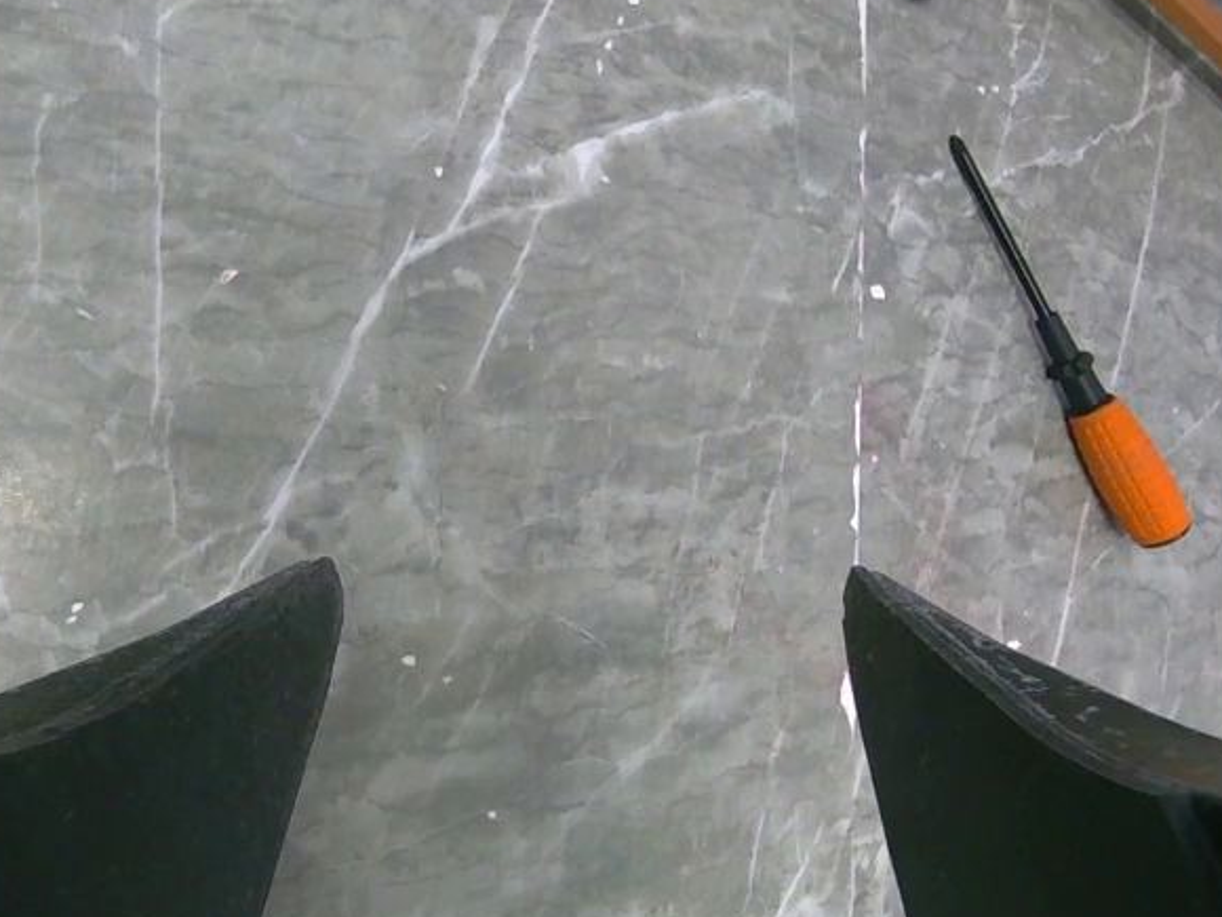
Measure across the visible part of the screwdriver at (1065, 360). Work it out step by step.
Physical span: about 18.1 cm
Edges: (950, 152), (1167, 542)
Apparent span = sqrt((1167 - 950)^2 + (542 - 152)^2) = 446 px
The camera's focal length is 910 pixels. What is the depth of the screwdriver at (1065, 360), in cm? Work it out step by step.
Depth = focal length * physical span / apparent span = 910 * 18.1 / 446 = 36.9 cm
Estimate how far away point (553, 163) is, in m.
0.26
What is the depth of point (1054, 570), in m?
0.36
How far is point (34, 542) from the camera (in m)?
0.18
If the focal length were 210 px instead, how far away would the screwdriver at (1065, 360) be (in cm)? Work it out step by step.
Depth = focal length * physical span / apparent span = 210 * 18.1 / 446 = 8.5 cm
